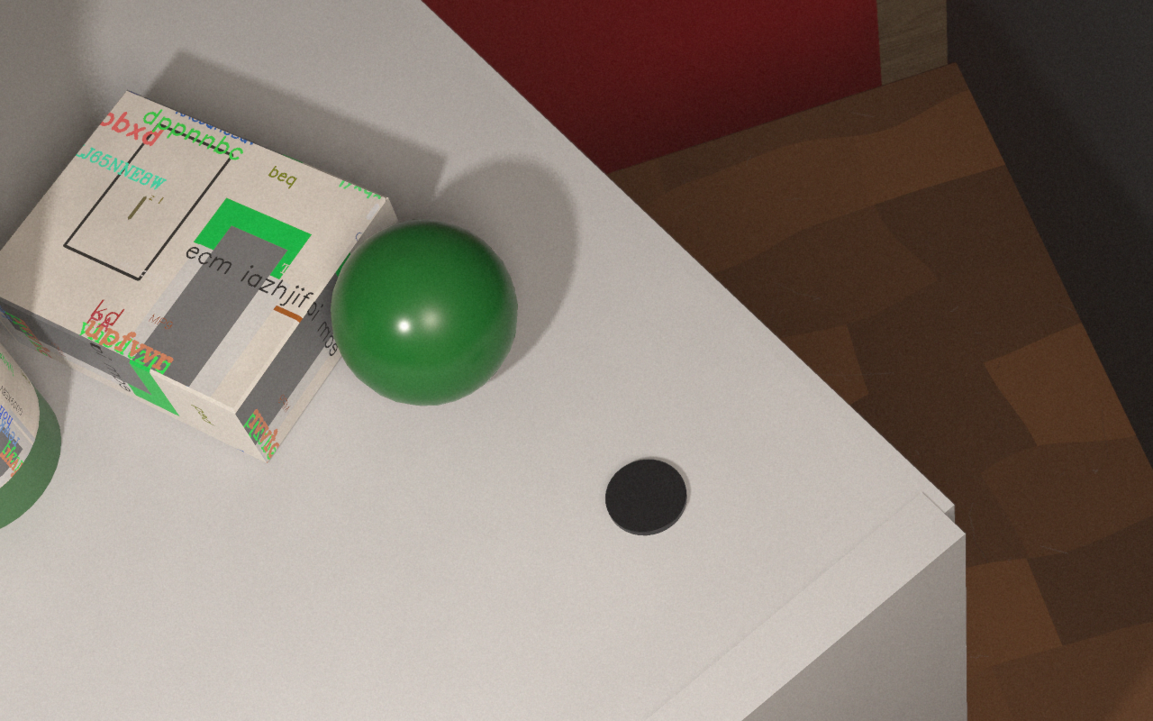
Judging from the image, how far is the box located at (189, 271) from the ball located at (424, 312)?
Around 7.3 centimeters.

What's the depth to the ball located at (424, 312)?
The depth is 48.6 centimeters.

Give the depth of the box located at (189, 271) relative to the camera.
The depth is 52.2 centimeters.

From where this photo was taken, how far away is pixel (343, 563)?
Roughly 50.4 centimeters.

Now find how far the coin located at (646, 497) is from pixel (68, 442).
About 15.6 centimeters apart.

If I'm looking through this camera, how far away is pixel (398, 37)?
I'd estimate 58.7 centimeters.

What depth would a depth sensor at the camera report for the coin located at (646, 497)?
Close to 49.7 centimeters.

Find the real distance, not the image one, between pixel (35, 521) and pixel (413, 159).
14.1 centimeters

